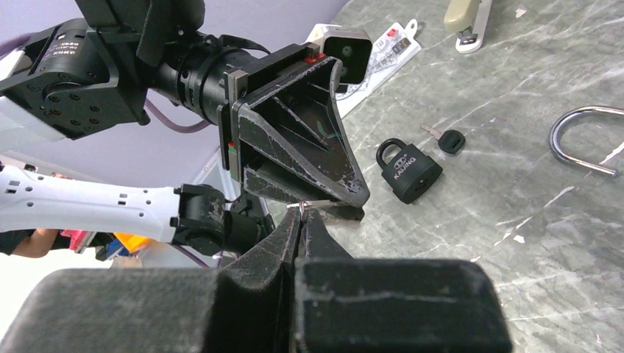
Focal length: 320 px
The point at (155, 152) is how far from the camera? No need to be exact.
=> Approximately 0.70 m.
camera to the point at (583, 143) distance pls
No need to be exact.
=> Approximately 0.28 m.
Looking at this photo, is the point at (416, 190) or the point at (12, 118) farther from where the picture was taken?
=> The point at (416, 190).
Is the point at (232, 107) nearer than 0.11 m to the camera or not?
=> No.
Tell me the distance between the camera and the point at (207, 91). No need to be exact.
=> Approximately 0.22 m.
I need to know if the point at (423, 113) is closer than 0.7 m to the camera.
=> Yes.
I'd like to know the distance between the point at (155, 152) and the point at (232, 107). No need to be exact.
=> Approximately 0.61 m.
